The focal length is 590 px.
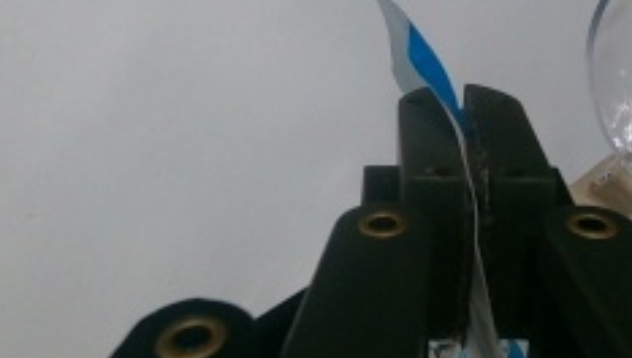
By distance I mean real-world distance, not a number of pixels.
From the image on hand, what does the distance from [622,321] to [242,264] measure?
19.6 centimetres

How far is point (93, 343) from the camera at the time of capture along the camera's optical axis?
9.20 inches

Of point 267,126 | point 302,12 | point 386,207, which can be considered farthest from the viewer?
point 302,12

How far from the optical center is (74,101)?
267mm

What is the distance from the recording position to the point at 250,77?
10.74 inches

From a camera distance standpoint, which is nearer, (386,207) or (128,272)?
(386,207)

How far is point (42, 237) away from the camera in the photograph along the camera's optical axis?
24.7 centimetres

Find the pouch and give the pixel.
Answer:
[438,90]

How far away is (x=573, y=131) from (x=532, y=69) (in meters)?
0.037

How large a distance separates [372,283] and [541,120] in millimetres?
227

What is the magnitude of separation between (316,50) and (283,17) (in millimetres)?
23

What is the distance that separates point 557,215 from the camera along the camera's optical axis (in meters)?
0.077

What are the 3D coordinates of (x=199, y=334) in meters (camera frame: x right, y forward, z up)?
(-0.012, 0.068, -0.017)

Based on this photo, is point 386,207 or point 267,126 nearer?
point 386,207

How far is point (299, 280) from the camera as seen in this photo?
241 mm

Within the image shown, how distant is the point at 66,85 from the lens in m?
0.270

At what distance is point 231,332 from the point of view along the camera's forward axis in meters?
0.066

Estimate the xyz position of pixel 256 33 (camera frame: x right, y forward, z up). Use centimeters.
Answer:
(-2.7, 28.0, 6.8)
